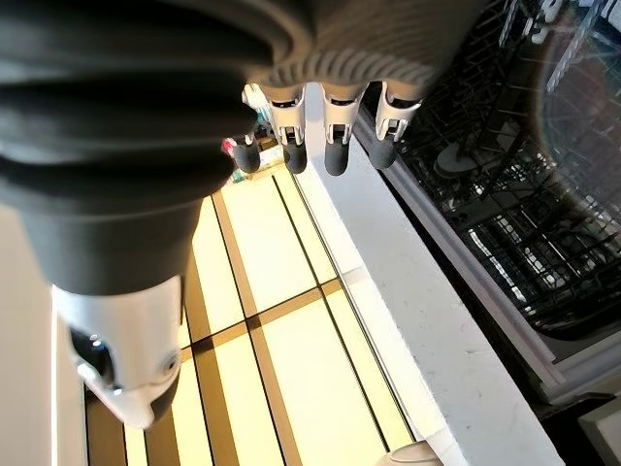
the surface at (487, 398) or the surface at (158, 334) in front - The surface at (158, 334)
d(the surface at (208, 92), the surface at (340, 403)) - 0.945 metres
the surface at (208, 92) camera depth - 0.055 metres
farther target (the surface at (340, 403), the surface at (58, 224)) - The surface at (340, 403)
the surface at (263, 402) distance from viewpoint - 0.897 metres
